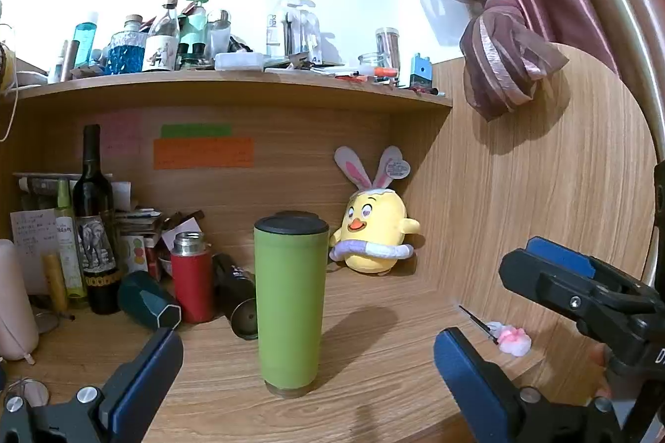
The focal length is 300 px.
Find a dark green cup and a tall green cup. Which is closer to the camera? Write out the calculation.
Dark green cup: pixel (149, 300), depth ≈ 36.7 cm
Tall green cup: pixel (291, 305), depth ≈ 25.5 cm
Compare the depths: 25.5 < 36.7
Closer to the camera: tall green cup
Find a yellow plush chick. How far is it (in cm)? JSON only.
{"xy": [376, 231], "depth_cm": 57.6}
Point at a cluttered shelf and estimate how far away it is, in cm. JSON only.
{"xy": [230, 83], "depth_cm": 36.9}
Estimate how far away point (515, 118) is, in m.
0.349
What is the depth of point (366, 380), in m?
0.319
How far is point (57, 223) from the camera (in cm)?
36.0
